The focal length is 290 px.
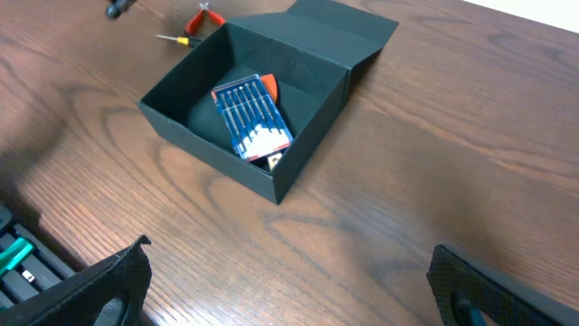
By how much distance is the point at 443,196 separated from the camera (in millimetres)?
368

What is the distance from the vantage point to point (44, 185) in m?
0.387

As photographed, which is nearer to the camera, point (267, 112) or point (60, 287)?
point (60, 287)

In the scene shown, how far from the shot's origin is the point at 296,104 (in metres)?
0.442

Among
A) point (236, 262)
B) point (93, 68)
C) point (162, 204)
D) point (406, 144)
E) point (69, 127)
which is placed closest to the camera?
point (236, 262)

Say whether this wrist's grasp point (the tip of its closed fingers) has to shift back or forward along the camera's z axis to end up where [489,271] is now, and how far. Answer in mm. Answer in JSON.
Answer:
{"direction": "back", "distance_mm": 19}

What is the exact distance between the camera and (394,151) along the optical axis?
0.401 m

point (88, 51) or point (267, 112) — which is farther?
point (88, 51)

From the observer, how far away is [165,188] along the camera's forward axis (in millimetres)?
381

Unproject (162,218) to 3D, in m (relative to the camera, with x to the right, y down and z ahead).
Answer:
(-0.153, 0.070, 0.361)

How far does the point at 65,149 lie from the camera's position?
1.359 ft

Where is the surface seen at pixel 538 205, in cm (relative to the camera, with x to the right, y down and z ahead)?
(31.1, 5.3, 35.8)

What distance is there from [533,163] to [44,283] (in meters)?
0.605

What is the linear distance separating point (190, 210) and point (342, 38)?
36.6 cm

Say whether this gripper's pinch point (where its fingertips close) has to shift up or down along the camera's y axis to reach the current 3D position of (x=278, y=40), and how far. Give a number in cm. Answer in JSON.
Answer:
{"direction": "up", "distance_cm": 20.0}

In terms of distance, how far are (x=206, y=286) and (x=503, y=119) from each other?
461mm

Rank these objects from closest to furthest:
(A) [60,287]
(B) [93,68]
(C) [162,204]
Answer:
1. (A) [60,287]
2. (C) [162,204]
3. (B) [93,68]

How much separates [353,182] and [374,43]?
0.892 feet

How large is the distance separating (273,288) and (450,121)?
33.6cm

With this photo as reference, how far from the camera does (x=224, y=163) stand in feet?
1.129

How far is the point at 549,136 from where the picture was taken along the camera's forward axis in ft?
1.339

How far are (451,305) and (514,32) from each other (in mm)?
628

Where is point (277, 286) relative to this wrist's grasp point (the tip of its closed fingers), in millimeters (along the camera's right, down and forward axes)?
(-10, 101, 224)

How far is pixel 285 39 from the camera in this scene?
1.327 feet

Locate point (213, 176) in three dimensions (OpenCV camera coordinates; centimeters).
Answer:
(-9.7, 1.9, 38.8)

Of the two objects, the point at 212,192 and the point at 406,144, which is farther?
the point at 406,144

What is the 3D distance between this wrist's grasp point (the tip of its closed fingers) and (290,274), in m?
0.247
